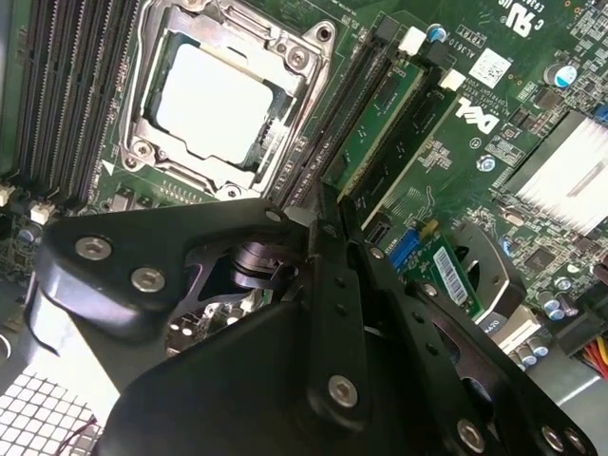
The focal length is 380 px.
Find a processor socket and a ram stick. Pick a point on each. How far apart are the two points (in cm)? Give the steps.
Processor socket: at (213, 104), depth ≈ 16.2 cm
Ram stick: at (385, 119), depth ≈ 15.3 cm
Offset across the image ≈ 7.3 cm
Depth offset = 16.2 - 15.3 = 0.9 cm
Distance = √(offset across the image² + depth offset²) = √(7.3² + 0.9²) = 7.4 cm
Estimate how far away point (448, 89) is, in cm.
14.0
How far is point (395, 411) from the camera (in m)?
0.073
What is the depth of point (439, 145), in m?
0.172
